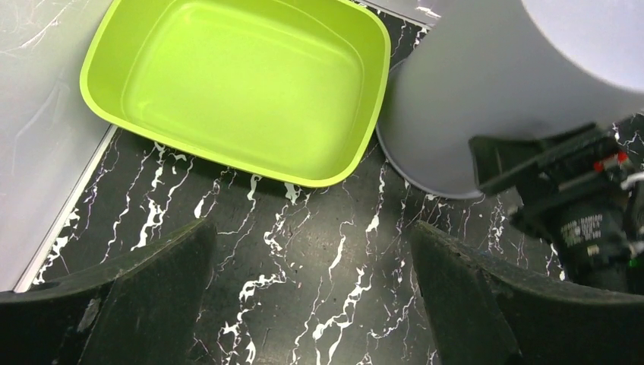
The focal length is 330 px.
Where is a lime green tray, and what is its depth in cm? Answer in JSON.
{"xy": [244, 80], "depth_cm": 49.1}
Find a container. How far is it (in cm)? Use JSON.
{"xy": [522, 70], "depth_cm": 26.8}
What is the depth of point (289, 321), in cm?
42.4
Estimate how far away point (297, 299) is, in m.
0.43
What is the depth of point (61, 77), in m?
0.37
